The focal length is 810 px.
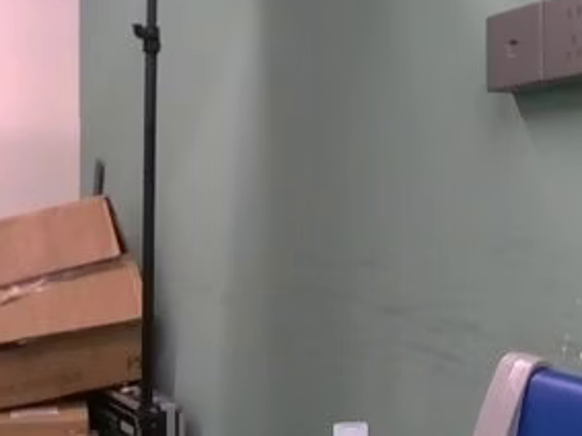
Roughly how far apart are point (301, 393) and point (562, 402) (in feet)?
3.388

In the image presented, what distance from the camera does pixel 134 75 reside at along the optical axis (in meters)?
2.184

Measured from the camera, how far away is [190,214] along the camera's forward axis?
5.935 ft

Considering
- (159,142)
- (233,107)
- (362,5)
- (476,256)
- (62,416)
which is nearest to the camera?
(476,256)

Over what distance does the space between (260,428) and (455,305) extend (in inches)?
24.56

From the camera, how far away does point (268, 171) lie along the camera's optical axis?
58.26 inches

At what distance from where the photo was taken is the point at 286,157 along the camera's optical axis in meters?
1.415

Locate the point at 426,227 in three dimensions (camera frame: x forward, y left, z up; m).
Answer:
(1.076, -0.180, -0.013)

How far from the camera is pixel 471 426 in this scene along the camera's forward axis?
99.9 cm

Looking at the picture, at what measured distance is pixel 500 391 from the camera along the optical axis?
394 mm

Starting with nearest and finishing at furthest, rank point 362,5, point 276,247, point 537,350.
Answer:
point 537,350
point 362,5
point 276,247

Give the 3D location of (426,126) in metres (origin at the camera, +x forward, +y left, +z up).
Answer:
(1.075, -0.180, 0.121)

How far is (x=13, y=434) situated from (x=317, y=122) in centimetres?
100.1

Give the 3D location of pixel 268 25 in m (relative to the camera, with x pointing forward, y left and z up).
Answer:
(1.475, 0.041, 0.349)

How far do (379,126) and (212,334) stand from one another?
28.28 inches

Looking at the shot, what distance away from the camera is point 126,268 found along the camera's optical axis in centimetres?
190.0

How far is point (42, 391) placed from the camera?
73.01 inches

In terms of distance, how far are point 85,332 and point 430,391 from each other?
103.7 cm

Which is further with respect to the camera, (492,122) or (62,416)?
(62,416)

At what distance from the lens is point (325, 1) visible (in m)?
1.299

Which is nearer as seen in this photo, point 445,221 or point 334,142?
point 445,221

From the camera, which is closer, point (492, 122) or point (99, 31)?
point (492, 122)

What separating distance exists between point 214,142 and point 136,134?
549 millimetres
